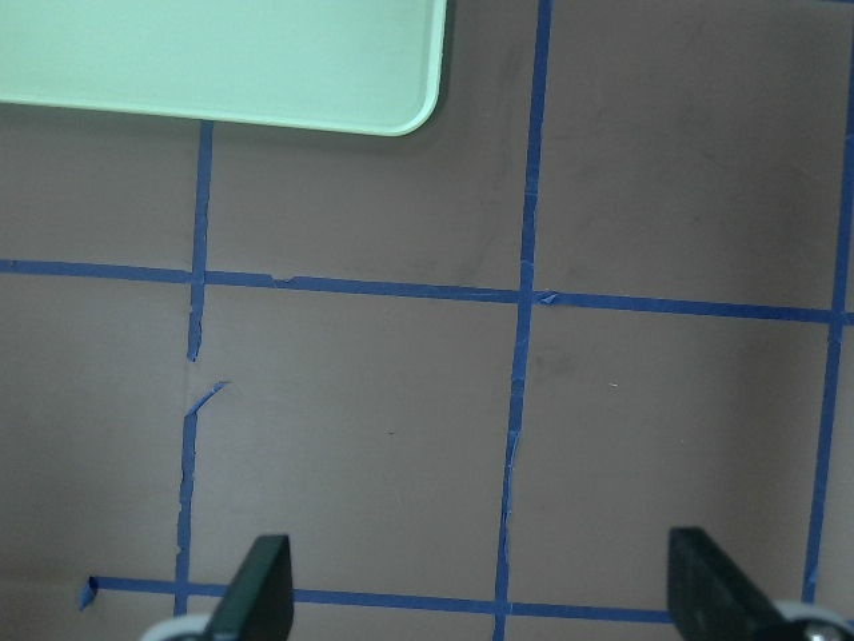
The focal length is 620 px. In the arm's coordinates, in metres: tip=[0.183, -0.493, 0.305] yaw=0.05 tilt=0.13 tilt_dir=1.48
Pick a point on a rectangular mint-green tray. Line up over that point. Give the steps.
Rectangular mint-green tray: at (339, 66)
Going straight down, the gripper lands at: (443, 408)
Offset right in the image ≈ -0.069 m
Offset up in the image ≈ 0.253 m
Image right, in the arm's axes = (cos(yaw), sin(yaw)) = (cos(0.05), sin(0.05)) = (0.999, 0.050)
Image up, in the arm's axes = (-sin(yaw), cos(yaw)) = (-0.050, 0.999)
Move = offset right · image right + offset up · image up = -0.069 · (0.999, 0.050) + 0.253 · (-0.050, 0.999) = (-0.082, 0.249) m
Goal = tip + move = (0.183, -0.493) + (-0.082, 0.249) = (0.101, -0.244) m
Distance to move = √((-0.082)² + 0.249²) = 0.262 m
Already lined up (within 0.02 m)? 0.262 ≥ 0.02, so no
